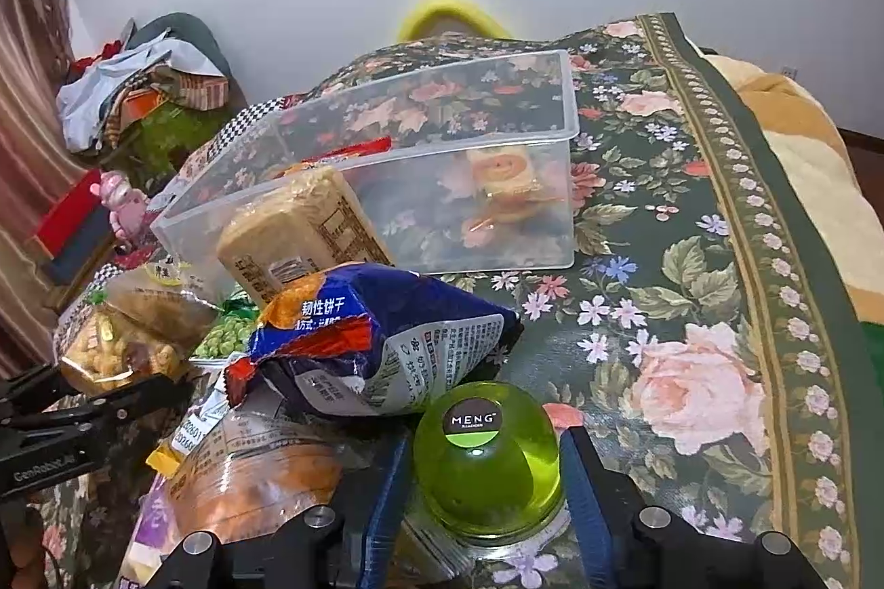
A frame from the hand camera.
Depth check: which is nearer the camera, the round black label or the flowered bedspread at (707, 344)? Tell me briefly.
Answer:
The round black label is the nearer one.
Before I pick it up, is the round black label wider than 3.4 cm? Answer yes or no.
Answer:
no
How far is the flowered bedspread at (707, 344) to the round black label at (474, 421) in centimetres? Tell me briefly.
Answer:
That's roughly 10.5 cm.
